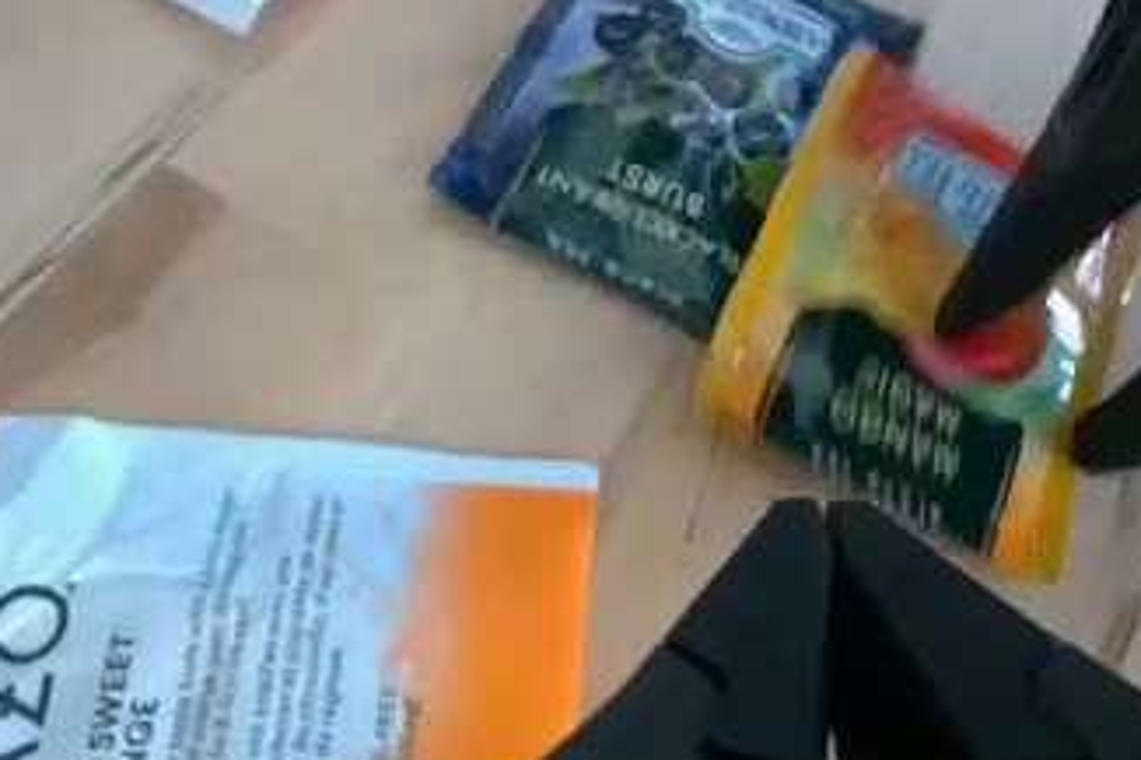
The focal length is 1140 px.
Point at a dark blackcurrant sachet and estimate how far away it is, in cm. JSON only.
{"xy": [621, 152], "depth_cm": 19.0}
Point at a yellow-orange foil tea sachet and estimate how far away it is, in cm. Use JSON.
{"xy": [925, 418], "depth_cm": 18.2}
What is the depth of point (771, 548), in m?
0.092
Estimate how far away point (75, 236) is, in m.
0.166
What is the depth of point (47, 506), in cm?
15.0
